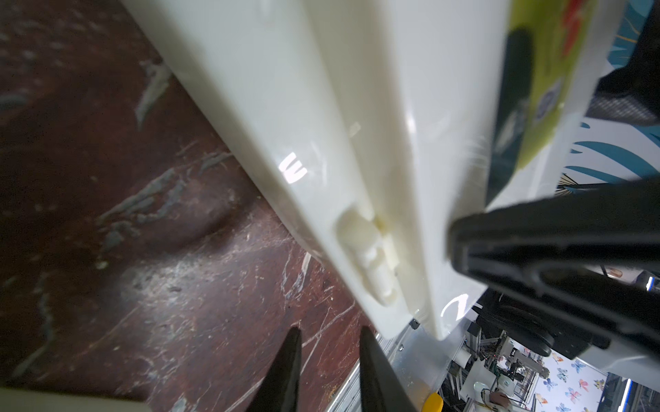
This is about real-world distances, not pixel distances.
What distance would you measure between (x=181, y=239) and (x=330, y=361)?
0.18 meters

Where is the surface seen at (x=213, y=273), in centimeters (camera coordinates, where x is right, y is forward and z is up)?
(-5.7, 11.4, -3.1)

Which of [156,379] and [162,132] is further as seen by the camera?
[156,379]

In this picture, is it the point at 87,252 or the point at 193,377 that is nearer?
the point at 87,252

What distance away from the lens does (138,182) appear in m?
0.08

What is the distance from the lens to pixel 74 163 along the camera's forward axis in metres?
0.07

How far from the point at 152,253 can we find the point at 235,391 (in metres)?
0.11

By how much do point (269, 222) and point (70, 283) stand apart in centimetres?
7.5

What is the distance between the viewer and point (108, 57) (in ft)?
0.23

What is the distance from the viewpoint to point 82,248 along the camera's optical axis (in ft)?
0.26

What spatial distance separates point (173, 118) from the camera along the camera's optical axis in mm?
85

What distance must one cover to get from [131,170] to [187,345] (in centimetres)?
8.5

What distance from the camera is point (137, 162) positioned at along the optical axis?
82mm

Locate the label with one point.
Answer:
(528, 90)

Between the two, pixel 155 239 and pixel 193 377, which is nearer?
pixel 155 239

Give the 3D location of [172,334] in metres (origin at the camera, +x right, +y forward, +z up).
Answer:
(-0.074, 0.109, -0.057)

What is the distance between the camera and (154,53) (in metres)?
0.08

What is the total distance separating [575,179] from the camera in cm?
46.1
